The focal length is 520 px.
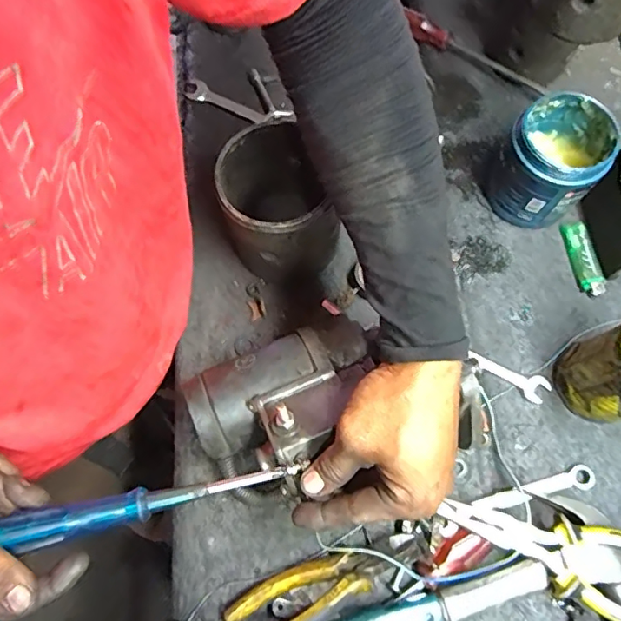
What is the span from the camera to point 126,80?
0.271 metres

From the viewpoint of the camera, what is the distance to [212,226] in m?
0.552

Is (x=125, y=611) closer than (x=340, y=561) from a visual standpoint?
No

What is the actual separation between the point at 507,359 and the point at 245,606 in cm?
31.7

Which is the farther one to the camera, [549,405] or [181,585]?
[549,405]

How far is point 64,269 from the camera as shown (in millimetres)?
291

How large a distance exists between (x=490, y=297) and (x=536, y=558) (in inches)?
9.29

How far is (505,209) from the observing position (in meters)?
0.535

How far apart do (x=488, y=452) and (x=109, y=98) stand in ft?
1.377

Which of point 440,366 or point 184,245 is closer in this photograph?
point 440,366

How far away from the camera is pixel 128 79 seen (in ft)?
0.890

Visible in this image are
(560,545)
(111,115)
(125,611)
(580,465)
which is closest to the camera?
(111,115)

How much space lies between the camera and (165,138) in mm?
324

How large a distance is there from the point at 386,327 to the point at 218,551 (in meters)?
0.259

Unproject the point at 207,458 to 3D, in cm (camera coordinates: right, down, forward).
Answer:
(-9.2, 13.1, 46.6)

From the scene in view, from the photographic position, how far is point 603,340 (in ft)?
1.398

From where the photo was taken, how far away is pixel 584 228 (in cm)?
53.7

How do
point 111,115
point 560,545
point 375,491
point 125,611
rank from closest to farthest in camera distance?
point 111,115, point 375,491, point 560,545, point 125,611

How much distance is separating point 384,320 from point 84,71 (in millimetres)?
213

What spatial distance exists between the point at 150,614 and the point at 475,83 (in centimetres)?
124.8

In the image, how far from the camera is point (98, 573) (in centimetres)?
121.9

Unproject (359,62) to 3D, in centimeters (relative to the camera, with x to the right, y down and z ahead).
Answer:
(2.7, -14.1, 29.3)

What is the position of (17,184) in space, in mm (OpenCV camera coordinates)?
(-131, -56, 231)
